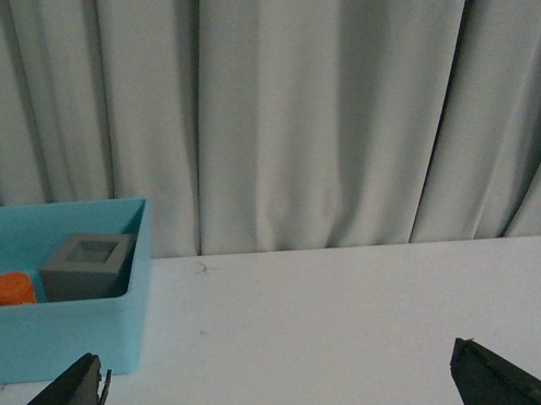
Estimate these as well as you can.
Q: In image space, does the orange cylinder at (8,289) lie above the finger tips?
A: Yes
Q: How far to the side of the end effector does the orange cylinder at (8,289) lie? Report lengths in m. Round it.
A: Left: 0.23 m
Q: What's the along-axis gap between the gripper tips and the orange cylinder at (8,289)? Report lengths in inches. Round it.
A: 12 in
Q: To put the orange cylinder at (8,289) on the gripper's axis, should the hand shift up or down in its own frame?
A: Down
